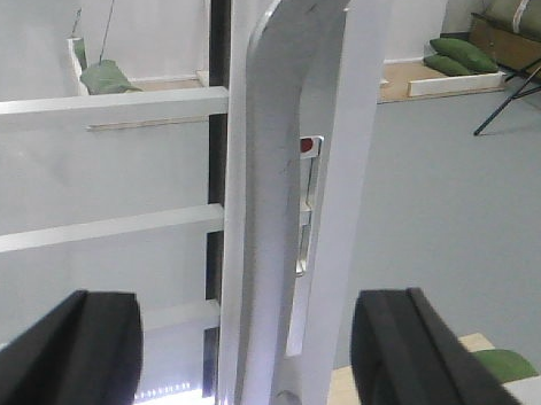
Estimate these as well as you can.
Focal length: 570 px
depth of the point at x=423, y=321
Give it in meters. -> 0.101
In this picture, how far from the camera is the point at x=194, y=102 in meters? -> 0.303
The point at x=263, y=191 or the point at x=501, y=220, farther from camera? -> point at x=501, y=220
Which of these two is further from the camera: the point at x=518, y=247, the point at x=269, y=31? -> point at x=518, y=247
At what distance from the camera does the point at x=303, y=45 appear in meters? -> 0.237
